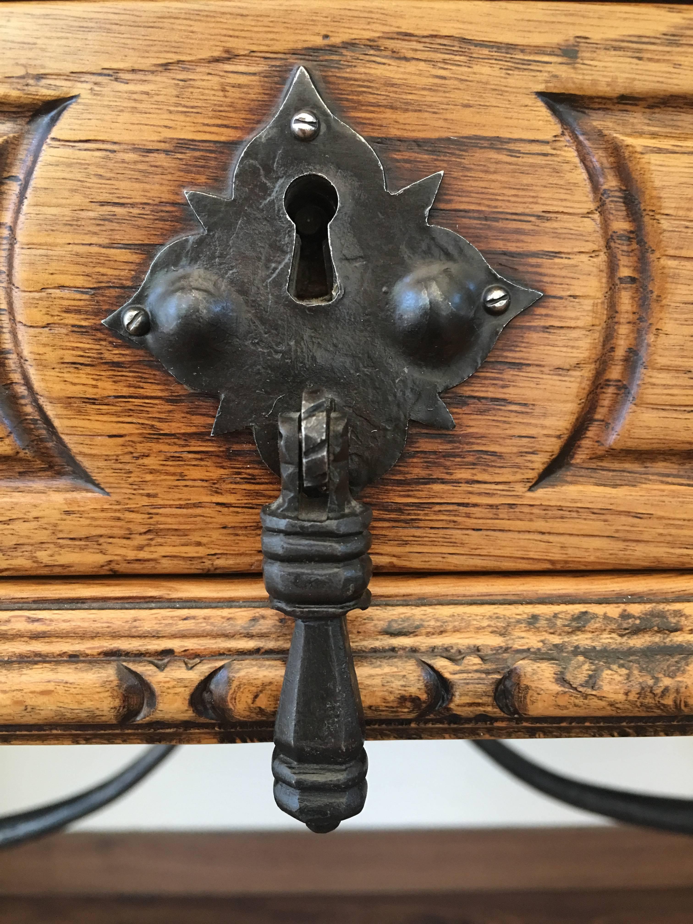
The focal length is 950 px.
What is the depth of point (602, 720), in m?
0.174
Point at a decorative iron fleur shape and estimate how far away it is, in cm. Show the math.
Pixel: (322, 293)
Edges: (174, 241), (488, 352)
Size in the image = sqrt((488 - 174)**2 + (352 - 241)**2) = 333 px
Actual size ~ 5.8 cm
Distance = focal length * actual size / size in the image = 950 * 5.8 / 333 = 16.5 cm
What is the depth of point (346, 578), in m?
0.156
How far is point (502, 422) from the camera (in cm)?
17.2
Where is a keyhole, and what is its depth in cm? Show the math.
Pixel: (311, 238)
Edges: (310, 174), (313, 303)
Size in the image = sqrt((313 - 310)**2 + (303 - 174)**2) = 129 px
Actual size ~ 2.3 cm
Distance = focal length * actual size / size in the image = 950 * 2.3 / 129 = 16.9 cm
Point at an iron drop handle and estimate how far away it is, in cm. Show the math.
Pixel: (320, 609)
Edges: (312, 391), (323, 831)
Size in the image = sqrt((323 - 312)**2 + (831 - 391)**2) = 440 px
Actual size ~ 7.3 cm
Distance = focal length * actual size / size in the image = 950 * 7.3 / 440 = 15.8 cm
